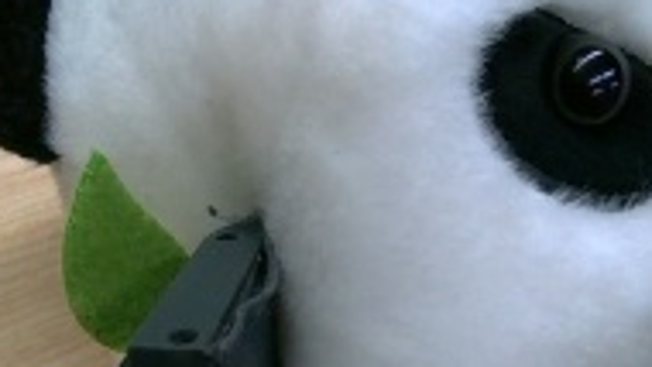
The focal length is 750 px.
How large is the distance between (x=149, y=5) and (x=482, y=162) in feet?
0.157

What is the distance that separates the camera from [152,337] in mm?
69

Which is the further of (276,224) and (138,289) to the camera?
(138,289)

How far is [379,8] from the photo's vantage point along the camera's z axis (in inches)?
2.86

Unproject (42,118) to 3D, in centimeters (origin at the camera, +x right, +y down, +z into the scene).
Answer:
(-3.9, -0.9, 10.9)

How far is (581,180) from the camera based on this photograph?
0.238ft

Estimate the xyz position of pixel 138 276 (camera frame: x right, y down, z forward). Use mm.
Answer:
(-25, 13, 103)

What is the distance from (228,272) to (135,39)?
0.115 ft

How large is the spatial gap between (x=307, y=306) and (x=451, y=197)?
0.067ft

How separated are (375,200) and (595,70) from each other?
2.5cm

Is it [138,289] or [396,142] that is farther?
[138,289]

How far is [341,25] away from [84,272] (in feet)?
0.179

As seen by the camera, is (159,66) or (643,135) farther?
(159,66)

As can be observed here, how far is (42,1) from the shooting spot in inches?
4.35

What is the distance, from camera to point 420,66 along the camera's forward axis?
7.2cm

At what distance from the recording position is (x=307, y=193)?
0.079 metres

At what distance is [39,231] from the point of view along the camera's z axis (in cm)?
16.5

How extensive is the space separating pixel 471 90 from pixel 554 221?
1.5 centimetres

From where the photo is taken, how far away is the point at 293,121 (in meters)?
0.079

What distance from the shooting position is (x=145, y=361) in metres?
0.068

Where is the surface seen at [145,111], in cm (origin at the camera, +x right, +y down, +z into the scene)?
(-2.2, -0.9, 9.7)
